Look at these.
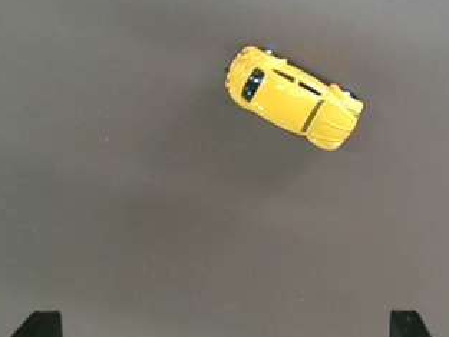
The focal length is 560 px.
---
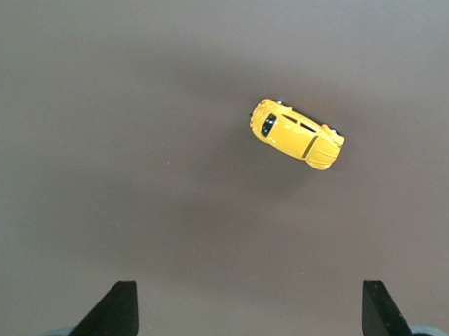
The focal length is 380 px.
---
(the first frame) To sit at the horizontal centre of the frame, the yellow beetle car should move left.
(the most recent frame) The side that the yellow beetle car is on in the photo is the right.
